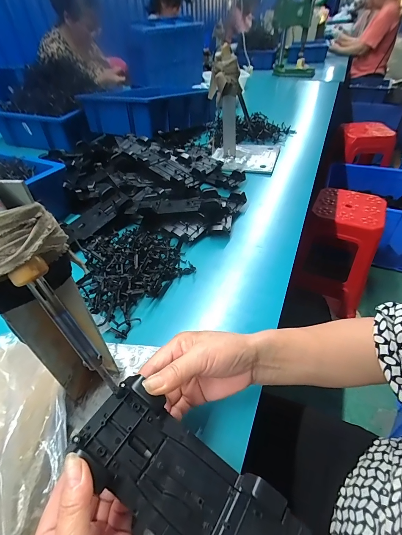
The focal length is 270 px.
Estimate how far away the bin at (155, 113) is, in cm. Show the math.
Edges: (84, 113), (214, 113)
Real size ≈ 43.6 cm
Size in the image = 214 − 84 = 130 px
Depth = focal length × real size ÷ size in the image = 270 × 43.6 ÷ 130 = 90.6 cm
